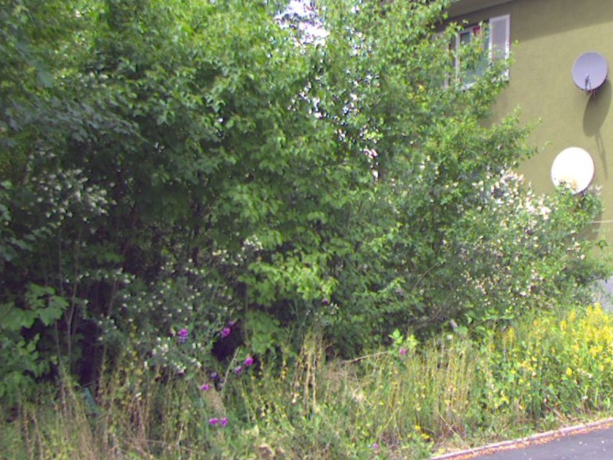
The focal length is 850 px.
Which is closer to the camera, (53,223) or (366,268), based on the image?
(53,223)

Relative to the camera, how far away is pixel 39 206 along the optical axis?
5.83 m

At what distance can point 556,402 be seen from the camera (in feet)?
26.0

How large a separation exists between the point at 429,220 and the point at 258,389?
3.55 m

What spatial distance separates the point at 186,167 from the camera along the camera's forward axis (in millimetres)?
6258

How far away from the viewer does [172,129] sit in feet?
22.3

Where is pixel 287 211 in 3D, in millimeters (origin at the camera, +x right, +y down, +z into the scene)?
(-167, -153, 7242)

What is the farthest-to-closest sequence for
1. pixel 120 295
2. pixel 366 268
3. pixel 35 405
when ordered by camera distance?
pixel 366 268, pixel 120 295, pixel 35 405

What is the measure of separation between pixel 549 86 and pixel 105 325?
455 inches

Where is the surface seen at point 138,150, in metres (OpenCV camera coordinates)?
(-1.25, -0.56, 6.31)

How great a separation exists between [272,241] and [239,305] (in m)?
1.12

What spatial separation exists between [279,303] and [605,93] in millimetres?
10106

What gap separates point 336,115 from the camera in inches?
289

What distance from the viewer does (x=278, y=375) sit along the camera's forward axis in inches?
275

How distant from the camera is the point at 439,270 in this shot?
872 cm

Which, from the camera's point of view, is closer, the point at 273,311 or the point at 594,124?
the point at 273,311

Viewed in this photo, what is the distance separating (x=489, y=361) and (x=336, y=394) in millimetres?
1619

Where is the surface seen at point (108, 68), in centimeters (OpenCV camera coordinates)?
(-150, -117, 646)

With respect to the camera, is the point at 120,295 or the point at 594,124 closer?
the point at 120,295

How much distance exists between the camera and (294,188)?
7428 millimetres

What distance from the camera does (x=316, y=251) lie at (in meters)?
7.62

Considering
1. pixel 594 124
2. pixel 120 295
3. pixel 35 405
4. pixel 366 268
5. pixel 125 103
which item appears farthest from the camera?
pixel 594 124

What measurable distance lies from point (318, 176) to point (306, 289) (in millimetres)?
935
